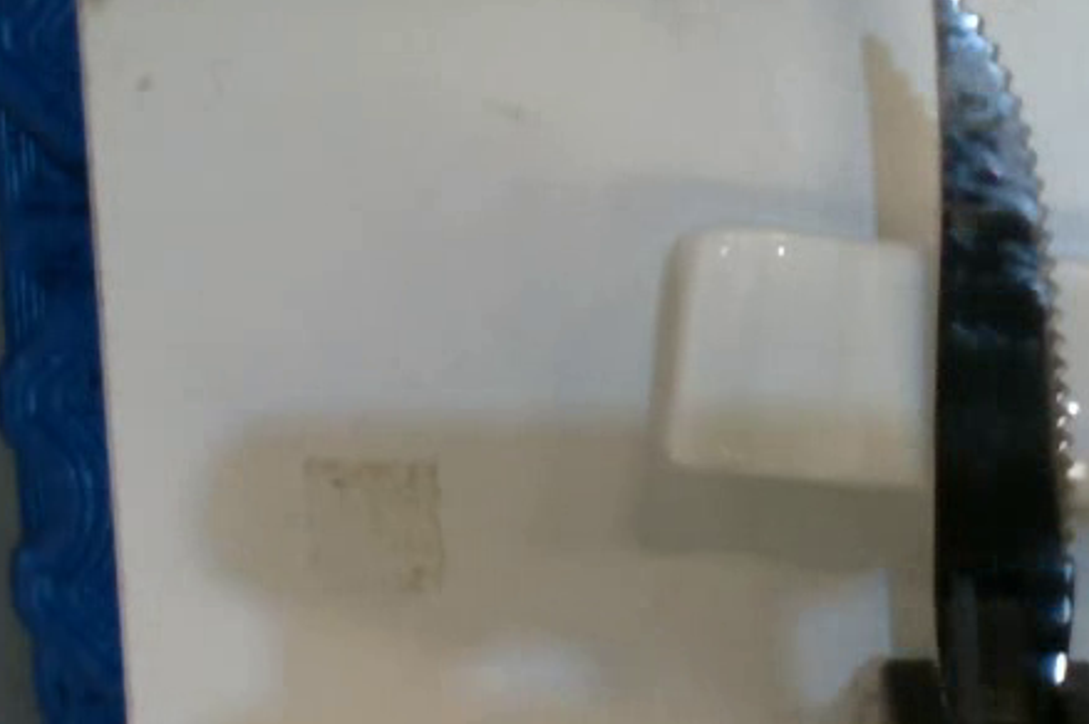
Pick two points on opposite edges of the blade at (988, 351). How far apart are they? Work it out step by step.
True size ~ 1.4 cm
Edges: (937, 352), (1056, 351)
Size in the image = sqrt((1056 - 937)**2 + (352 - 351)**2) = 119 px
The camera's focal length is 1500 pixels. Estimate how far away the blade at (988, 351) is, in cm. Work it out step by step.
Distance = focal length * true size / size in the image = 1500 * 1.4 / 119 = 17.6 cm
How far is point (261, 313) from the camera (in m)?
0.209
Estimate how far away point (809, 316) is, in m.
0.194
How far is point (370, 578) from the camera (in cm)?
21.3
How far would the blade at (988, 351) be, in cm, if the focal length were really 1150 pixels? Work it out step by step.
Distance = focal length * true size / size in the image = 1150 * 1.4 / 119 = 13.5 cm
